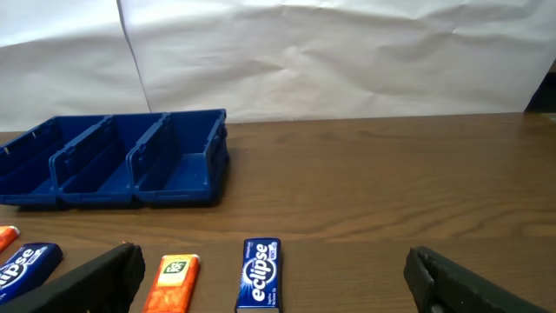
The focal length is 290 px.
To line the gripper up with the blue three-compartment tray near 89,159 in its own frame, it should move 27.9 cm left and 12.3 cm down.
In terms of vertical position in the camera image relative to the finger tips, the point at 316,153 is further up.
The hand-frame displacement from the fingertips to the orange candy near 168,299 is 9.7 cm left, 15.4 cm down and 8.7 cm forward.
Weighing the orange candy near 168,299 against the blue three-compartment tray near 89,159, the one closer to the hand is the orange candy.
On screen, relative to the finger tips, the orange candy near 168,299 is lower.
